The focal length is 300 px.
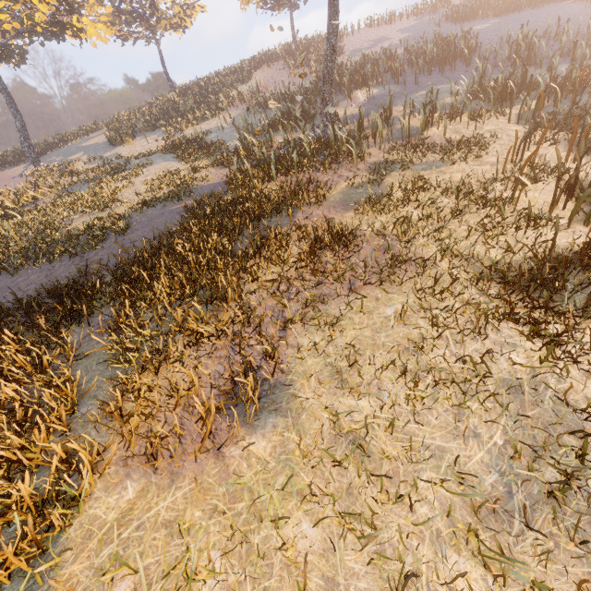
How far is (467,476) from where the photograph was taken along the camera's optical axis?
3098mm

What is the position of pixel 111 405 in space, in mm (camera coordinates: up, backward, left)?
(-1503, -4023, 2508)

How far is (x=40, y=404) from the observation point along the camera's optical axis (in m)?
4.52

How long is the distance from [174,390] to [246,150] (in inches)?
466

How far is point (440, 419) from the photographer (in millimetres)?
3555

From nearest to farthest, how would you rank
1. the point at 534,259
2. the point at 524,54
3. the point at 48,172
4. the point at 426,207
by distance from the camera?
the point at 534,259 < the point at 426,207 < the point at 524,54 < the point at 48,172

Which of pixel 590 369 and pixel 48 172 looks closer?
pixel 590 369

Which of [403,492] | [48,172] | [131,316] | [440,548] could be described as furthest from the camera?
[48,172]

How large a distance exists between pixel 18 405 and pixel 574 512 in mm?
7226

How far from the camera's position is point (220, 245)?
6.93 meters

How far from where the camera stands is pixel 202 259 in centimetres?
677

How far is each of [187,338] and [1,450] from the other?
8.98ft

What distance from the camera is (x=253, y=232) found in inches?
308

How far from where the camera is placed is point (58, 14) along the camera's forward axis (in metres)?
21.3

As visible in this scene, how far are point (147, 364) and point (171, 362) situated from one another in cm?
36

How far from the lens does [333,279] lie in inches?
224

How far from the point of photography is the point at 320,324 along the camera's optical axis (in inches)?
195

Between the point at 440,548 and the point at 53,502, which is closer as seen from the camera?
the point at 440,548

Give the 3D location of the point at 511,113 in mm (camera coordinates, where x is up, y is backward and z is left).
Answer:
(5998, -9719, -7092)

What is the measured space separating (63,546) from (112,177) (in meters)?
16.9

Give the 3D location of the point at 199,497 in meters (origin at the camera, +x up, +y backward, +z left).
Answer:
(-2.21, -3.24, 1.06)

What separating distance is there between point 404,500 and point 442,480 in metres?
0.44

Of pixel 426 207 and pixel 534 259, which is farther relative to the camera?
pixel 426 207
